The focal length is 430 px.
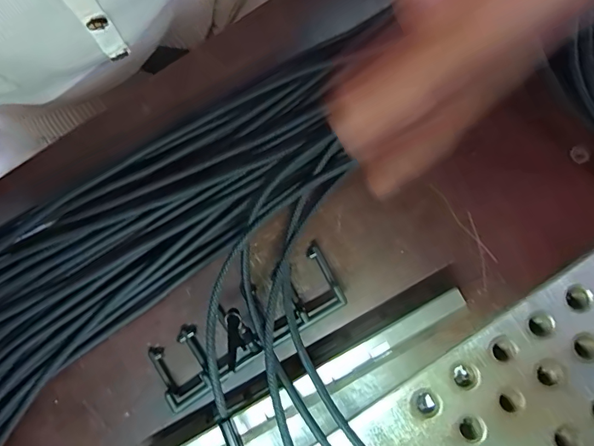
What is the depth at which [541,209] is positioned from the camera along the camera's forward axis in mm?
239

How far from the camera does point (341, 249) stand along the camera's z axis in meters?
0.242

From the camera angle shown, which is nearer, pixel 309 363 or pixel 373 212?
pixel 309 363

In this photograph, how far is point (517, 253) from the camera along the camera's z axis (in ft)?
0.776

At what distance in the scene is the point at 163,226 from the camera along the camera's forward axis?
24.2 cm

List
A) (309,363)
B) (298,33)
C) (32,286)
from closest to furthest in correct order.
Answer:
(309,363), (32,286), (298,33)

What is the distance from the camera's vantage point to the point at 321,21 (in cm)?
27.4

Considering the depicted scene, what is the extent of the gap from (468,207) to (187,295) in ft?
0.546

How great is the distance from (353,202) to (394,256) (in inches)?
1.51

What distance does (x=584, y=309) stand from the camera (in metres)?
0.231

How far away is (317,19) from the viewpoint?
27.5 centimetres

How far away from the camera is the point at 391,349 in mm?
216

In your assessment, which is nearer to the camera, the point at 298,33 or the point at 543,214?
the point at 543,214

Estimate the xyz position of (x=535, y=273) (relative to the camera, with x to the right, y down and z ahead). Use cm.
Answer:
(13.1, 2.7, 23.5)

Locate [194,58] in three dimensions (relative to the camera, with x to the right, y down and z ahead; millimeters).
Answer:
(-73, -117, 305)

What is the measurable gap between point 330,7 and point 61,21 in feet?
0.506

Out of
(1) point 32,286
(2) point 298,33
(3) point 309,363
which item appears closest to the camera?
(3) point 309,363

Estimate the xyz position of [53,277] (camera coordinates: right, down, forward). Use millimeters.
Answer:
(-135, 30, 237)

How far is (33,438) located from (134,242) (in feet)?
0.398

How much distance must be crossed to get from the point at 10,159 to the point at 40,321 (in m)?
0.269

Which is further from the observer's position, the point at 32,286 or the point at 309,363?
the point at 32,286

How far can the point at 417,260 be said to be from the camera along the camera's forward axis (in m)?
0.239

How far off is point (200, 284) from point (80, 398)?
0.299ft
